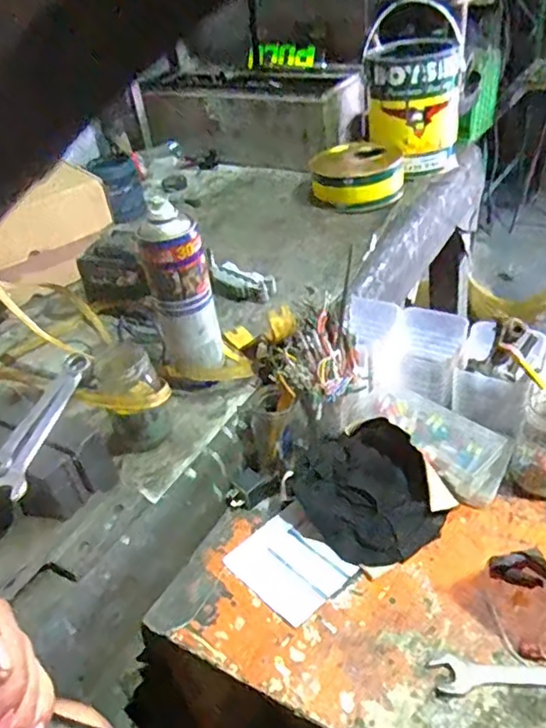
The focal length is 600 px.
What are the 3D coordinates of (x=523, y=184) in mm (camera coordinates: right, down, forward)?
(876, -624, 2123)

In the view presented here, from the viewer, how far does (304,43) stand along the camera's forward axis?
4.213 feet

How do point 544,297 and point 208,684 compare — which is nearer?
point 208,684

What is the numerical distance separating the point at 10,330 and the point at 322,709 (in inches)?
26.08

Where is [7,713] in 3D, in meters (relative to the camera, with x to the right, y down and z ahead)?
(-0.105, 0.138, 0.236)

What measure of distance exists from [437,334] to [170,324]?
32.7 centimetres

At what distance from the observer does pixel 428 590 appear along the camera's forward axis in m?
0.56

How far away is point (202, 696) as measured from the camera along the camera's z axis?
738 mm

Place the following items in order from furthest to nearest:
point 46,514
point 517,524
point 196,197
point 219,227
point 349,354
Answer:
point 196,197, point 219,227, point 349,354, point 517,524, point 46,514

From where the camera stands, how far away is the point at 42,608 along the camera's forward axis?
522 millimetres

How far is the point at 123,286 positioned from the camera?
33.17 inches

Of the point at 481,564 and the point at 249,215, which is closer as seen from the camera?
the point at 481,564

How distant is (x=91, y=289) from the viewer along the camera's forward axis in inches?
33.65

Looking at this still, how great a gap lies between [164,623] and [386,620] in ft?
0.69

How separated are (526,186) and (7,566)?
2103 mm

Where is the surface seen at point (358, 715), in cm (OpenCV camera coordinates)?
(6.9, 28.6, 48.4)

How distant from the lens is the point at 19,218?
0.81m

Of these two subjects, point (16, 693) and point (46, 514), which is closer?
point (16, 693)

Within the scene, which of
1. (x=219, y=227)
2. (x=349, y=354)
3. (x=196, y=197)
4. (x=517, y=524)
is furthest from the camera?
(x=196, y=197)

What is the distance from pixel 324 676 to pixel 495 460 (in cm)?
27.1

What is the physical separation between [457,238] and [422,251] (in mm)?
250

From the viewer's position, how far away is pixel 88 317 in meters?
0.85

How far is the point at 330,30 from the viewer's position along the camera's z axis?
1279mm
